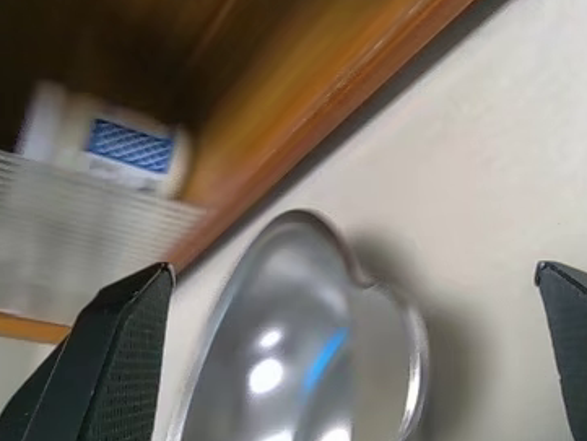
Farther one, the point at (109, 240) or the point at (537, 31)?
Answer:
point at (109, 240)
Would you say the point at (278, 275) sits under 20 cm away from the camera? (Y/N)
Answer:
N
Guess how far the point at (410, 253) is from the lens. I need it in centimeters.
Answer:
23.7
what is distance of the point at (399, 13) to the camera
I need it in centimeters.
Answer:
24.7
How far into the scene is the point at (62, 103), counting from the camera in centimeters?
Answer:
41.2
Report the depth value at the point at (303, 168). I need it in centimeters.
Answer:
34.0
